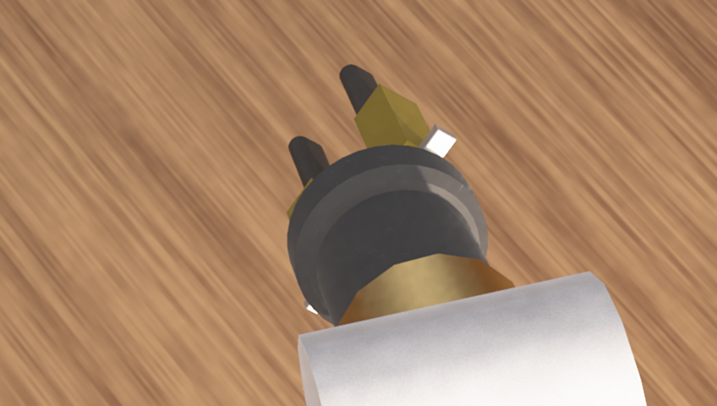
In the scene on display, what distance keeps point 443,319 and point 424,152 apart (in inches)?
5.99

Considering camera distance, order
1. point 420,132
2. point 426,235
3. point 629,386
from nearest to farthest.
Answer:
point 629,386 < point 426,235 < point 420,132

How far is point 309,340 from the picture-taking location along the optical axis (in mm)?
899

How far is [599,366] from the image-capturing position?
87.2cm

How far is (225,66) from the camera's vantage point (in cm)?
145.3

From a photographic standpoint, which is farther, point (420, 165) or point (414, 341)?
point (420, 165)

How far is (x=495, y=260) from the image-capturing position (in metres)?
1.39

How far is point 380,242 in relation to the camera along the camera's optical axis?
38.58 inches

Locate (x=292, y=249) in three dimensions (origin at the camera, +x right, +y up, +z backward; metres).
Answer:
(-0.028, -0.020, -1.030)

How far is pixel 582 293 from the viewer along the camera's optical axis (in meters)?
0.90

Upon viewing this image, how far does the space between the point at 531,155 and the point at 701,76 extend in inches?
4.56

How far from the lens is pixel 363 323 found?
909mm

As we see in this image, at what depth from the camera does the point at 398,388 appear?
2.851ft

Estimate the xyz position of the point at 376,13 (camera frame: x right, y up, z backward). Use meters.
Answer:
(0.011, 0.115, -1.470)

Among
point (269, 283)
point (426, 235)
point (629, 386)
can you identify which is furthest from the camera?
point (269, 283)

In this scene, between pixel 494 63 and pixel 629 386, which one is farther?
pixel 494 63

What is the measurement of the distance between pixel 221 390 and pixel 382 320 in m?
0.46

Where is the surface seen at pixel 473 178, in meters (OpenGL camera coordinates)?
(0.067, 0.015, -1.414)

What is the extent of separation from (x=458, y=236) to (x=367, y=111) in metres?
0.12

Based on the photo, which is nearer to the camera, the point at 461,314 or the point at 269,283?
the point at 461,314

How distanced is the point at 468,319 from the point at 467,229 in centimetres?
11.9

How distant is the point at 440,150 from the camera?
104.1cm

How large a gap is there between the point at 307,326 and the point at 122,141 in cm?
16.4
